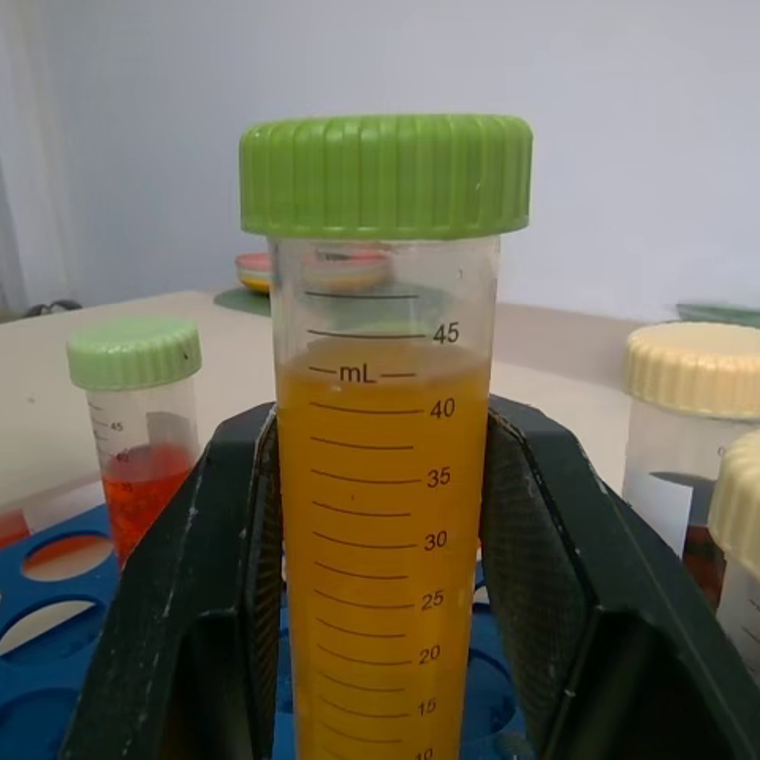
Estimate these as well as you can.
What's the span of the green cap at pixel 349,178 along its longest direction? 33 millimetres.
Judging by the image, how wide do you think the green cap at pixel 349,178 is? 12 millimetres.
